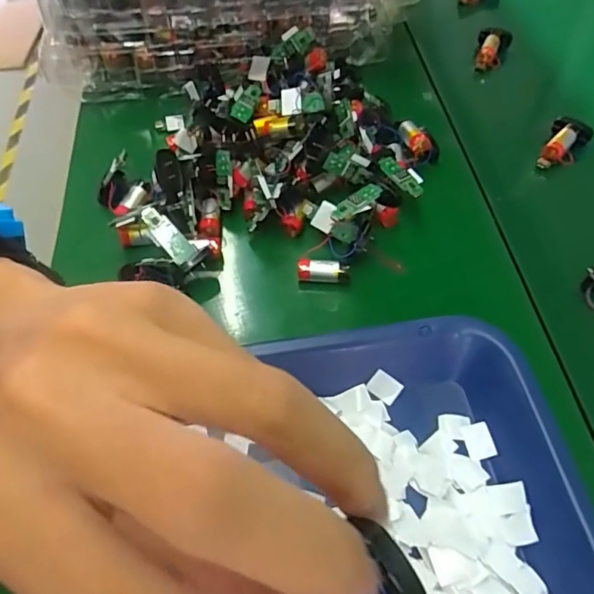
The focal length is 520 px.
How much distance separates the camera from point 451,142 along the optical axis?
1.547 feet

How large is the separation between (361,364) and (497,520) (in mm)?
111

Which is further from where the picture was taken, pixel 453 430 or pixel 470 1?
pixel 470 1

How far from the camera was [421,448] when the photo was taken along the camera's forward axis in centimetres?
30.2

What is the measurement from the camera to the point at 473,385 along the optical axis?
0.315 m

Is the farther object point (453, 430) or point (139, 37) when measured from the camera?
point (139, 37)

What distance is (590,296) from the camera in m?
0.366

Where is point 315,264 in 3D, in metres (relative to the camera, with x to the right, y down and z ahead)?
(0.013, -0.023, 0.367)

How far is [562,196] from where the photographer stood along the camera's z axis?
1.458ft

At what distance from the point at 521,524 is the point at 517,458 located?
0.114 feet

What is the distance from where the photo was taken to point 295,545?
0.090m

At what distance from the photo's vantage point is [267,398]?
0.353 feet

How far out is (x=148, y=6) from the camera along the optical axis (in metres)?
0.439

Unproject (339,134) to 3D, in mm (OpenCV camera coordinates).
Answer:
(35, -133, 424)

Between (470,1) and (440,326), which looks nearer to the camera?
(440,326)

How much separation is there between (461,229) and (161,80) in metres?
0.310

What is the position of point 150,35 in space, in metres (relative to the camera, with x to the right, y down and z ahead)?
(-0.127, -0.226, 0.451)

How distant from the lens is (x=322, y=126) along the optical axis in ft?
1.265

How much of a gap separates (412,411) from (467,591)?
0.321 ft

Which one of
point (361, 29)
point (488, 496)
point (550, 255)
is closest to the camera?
point (488, 496)

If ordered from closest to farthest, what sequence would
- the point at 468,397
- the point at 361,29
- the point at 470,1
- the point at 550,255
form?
the point at 468,397
the point at 550,255
the point at 361,29
the point at 470,1

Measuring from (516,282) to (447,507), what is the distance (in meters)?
0.247

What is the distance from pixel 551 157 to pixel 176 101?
0.346 meters
